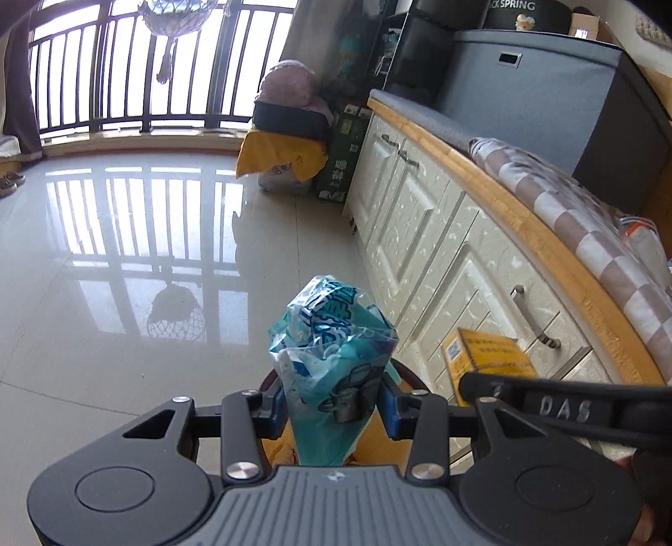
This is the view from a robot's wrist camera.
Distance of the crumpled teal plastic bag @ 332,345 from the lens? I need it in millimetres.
Approximately 130 millimetres.
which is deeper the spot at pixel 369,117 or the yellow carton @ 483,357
The spot at pixel 369,117.
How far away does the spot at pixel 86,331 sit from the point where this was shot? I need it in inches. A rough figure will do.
Approximately 24 inches.
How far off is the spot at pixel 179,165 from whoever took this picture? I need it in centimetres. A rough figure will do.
Approximately 138 centimetres.
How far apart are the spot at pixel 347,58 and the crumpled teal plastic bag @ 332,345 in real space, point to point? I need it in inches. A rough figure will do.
Approximately 64 inches.
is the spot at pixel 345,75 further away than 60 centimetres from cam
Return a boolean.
True
